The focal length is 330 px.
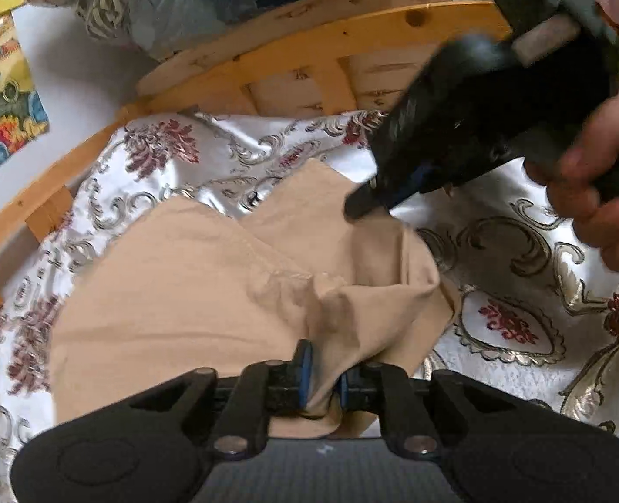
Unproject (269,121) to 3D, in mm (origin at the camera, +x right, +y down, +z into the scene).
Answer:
(-63, -201, 469)

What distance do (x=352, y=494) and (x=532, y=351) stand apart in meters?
0.150

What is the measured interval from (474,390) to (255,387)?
64 mm

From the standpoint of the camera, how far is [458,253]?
197mm

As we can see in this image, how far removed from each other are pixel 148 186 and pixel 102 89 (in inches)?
17.59

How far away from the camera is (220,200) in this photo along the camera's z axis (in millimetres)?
360

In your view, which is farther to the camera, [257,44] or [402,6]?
[257,44]

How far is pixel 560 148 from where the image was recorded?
0.101 meters

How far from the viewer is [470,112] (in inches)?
4.36

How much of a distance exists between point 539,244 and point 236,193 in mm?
308

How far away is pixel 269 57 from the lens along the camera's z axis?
44.4 cm

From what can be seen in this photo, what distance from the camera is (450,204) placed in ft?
0.737

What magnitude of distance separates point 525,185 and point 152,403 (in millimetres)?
260

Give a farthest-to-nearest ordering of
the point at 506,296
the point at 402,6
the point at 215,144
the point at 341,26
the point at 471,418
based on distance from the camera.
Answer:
the point at 215,144
the point at 341,26
the point at 402,6
the point at 506,296
the point at 471,418

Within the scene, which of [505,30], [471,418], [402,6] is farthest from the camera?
[402,6]

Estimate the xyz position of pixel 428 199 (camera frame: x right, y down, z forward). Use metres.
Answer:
(0.092, -0.041, 0.237)

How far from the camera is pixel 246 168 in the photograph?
0.438 meters

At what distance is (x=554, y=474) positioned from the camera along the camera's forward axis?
1.42 inches

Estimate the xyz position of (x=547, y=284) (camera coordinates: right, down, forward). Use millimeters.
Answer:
(149, 18, 162)

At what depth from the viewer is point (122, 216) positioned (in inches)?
17.47

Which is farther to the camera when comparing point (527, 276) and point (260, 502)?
point (527, 276)

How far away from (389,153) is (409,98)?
2.9 centimetres

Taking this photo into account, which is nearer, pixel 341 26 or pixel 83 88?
pixel 341 26
